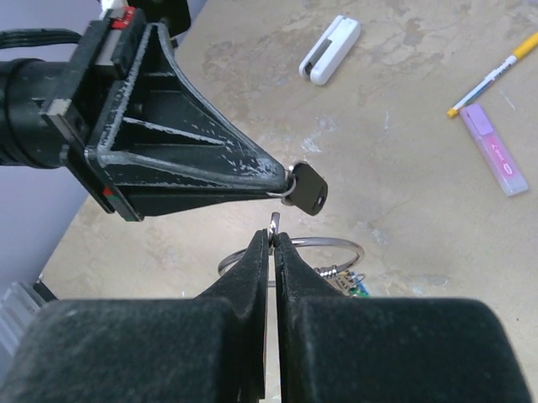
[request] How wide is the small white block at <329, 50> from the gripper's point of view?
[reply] Around 4.5 cm.
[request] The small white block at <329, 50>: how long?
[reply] Around 10.5 cm.
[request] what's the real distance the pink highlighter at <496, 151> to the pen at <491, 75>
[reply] Around 10.1 cm.
